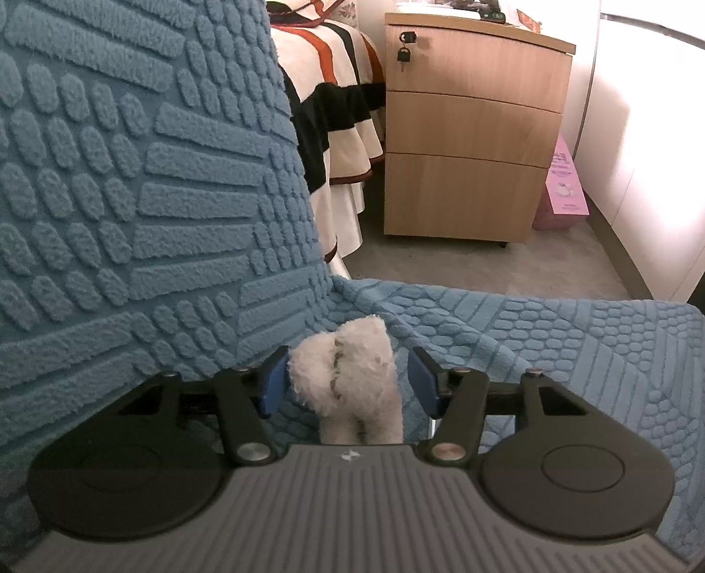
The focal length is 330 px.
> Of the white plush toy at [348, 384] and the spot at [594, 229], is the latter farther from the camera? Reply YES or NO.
YES
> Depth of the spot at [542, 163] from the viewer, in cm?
66.1 centimeters
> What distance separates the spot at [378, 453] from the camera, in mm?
60 millimeters
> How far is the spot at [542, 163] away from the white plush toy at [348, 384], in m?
0.771 meters
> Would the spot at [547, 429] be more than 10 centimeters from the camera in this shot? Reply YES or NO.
NO
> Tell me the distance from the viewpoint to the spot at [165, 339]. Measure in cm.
9.0 centimeters
